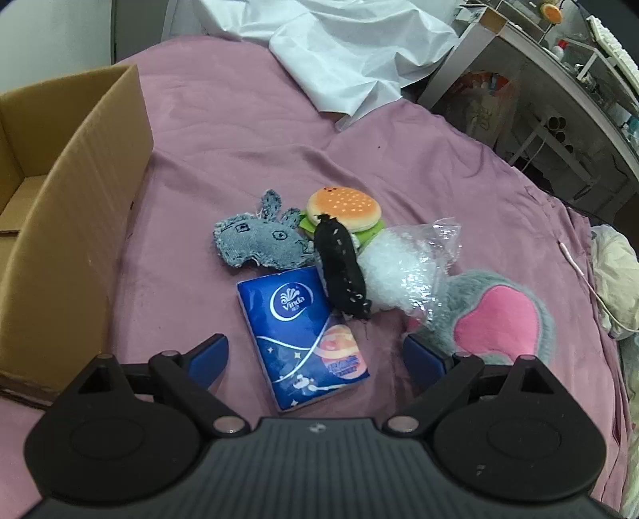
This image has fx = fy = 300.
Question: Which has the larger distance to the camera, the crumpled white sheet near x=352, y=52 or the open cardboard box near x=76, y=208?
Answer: The more distant is the crumpled white sheet.

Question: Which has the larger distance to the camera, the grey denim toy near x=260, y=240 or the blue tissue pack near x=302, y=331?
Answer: The more distant is the grey denim toy.

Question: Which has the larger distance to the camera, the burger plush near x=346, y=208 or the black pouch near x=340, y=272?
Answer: The more distant is the burger plush.

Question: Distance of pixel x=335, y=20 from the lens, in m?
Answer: Estimated at 0.410 metres.

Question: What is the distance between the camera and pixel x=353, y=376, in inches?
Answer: 5.6 inches or so.

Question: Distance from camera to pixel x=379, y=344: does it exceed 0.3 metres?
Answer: No

